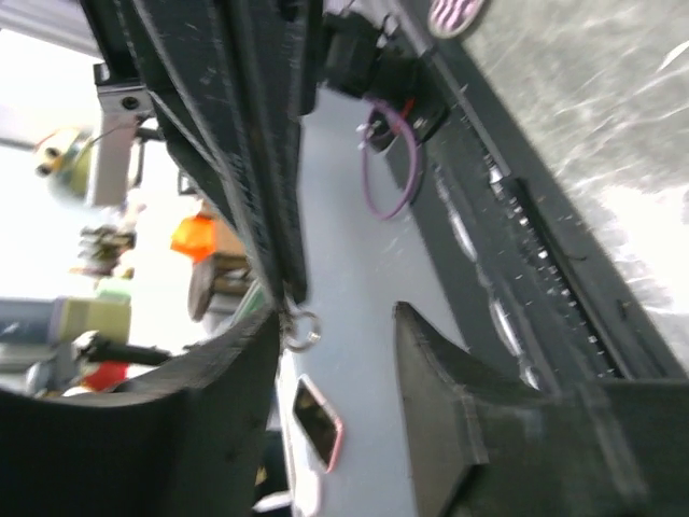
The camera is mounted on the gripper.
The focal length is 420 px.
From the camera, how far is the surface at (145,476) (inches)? Maybe 2.3 in.
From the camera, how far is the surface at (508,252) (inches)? Maybe 15.5 in.
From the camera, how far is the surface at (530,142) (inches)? Maybe 15.5 in.
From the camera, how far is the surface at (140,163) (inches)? Maybe 114.7 in.
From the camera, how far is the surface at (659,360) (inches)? Maybe 11.1 in.
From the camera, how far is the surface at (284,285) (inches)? Maybe 4.8 in.
